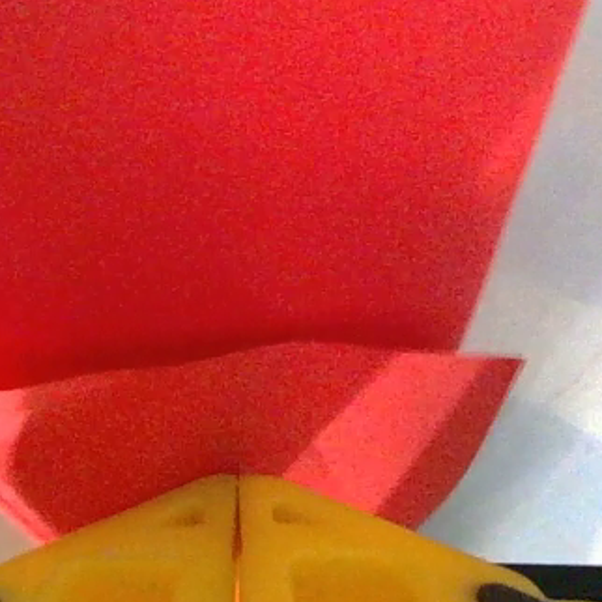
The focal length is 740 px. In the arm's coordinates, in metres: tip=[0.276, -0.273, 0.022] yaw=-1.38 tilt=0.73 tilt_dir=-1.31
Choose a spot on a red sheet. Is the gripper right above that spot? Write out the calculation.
Red sheet: at (221, 53)
Where the gripper would land: (208, 490)
Offset right in the picture: about 0.001 m
Offset up in the picture: about 0.057 m
Picture right, in the arm's axes = (cos(yaw), sin(yaw)) = (cos(-1.38), sin(-1.38)) = (0.190, -0.982)
Picture up, in the arm's axes = (-sin(yaw), cos(yaw)) = (0.982, 0.190)
Move = offset right * picture right + offset up * picture up = 0.001 * (0.190, -0.982) + 0.057 * (0.982, 0.190) = (0.056, 0.010) m
New position = tip + move = (0.276, -0.273) + (0.056, 0.010) = (0.332, -0.263) m
Distance to move = sqrt(0.056^2 + 0.010^2) = 0.057 m
Lined up (within 0.02 m)? 0.057 >= 0.02, so no
